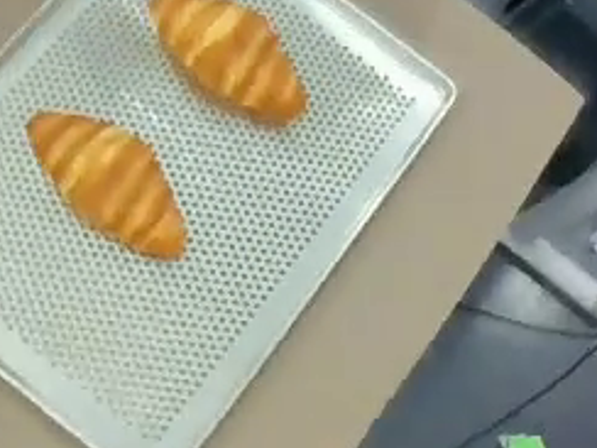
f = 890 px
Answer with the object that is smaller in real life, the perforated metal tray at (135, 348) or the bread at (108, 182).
the bread
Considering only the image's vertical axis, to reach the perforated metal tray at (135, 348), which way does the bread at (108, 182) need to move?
down
